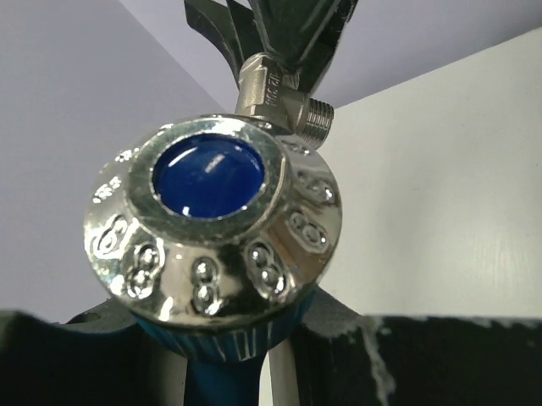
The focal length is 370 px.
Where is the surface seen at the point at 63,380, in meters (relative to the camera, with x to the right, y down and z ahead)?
(-0.023, 0.020, 0.039)

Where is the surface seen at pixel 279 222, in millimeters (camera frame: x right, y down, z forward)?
(1, 3, 60)

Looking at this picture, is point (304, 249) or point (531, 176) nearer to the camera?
point (304, 249)

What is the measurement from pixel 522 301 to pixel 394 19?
1.861 ft

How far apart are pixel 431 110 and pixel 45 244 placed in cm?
74.5

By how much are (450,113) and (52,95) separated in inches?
28.96

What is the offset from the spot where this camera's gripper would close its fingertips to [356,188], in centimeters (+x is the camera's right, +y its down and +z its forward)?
(17.3, -4.6, 54.8)

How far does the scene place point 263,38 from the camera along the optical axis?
5.33 inches

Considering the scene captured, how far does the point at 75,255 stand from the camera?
668mm

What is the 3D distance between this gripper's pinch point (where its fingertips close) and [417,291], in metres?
0.432

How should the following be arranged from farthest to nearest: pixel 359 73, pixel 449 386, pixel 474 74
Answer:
pixel 359 73 > pixel 474 74 > pixel 449 386

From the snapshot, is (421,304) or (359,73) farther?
(359,73)

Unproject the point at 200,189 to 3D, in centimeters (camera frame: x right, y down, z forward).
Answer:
(-1.2, -0.2, 6.2)

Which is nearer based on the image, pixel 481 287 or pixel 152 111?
pixel 481 287

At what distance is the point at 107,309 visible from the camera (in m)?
0.077

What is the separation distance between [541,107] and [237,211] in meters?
0.657

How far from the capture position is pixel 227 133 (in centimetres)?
6.7

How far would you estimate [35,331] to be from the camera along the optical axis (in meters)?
0.034

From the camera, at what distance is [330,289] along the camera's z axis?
1.967 feet

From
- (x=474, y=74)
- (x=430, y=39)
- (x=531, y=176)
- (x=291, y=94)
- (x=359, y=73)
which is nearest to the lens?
(x=291, y=94)

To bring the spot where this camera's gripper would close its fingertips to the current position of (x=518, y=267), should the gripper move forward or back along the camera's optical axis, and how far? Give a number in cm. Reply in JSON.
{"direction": "forward", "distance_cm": 30.5}

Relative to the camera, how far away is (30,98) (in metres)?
0.646

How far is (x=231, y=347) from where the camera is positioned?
0.062 meters

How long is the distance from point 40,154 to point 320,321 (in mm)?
728

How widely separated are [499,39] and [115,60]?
784mm

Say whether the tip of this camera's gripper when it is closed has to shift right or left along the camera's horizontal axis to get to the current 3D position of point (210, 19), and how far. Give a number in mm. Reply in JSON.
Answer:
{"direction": "left", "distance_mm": 23}

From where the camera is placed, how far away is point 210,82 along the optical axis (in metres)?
0.981
